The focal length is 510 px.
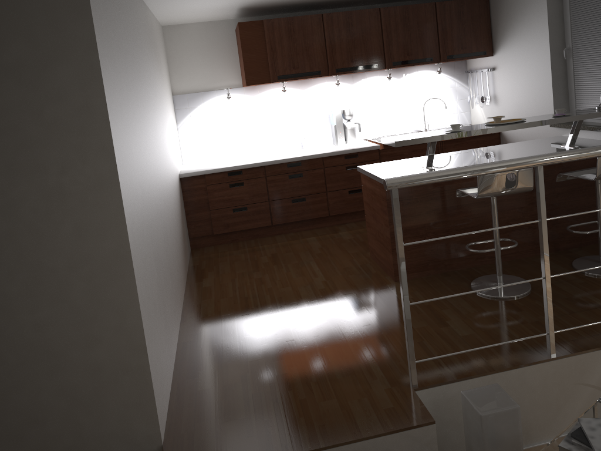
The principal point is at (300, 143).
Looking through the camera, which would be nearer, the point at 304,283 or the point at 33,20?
the point at 33,20

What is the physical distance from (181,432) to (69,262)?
0.97 m

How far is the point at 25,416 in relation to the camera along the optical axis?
2214 millimetres

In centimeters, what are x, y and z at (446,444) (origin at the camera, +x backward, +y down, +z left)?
(-257, 151, -73)

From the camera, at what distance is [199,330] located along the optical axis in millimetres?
3421

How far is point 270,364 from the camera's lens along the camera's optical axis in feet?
9.51

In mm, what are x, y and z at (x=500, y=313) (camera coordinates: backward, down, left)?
(-3154, 1047, -1230)

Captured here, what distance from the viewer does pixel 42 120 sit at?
2117 mm

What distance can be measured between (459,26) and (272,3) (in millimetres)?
2031

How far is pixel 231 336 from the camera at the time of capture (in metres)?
3.29

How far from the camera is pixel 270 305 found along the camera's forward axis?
369cm

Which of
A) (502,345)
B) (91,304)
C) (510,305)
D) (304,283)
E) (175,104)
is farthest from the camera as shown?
(175,104)

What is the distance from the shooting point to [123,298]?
7.34ft

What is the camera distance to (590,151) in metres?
2.56

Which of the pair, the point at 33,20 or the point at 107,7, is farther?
the point at 107,7

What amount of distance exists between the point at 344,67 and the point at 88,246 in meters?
3.63

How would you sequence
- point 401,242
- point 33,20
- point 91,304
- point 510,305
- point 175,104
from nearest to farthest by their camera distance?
point 33,20, point 91,304, point 401,242, point 510,305, point 175,104

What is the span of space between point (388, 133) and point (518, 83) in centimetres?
156

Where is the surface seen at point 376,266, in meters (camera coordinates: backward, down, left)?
(-4.19, 1.00, -0.62)

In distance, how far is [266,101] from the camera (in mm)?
5863

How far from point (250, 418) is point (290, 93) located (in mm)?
3941

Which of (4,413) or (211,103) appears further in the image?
(211,103)

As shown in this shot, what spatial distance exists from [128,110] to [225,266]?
92.6 inches
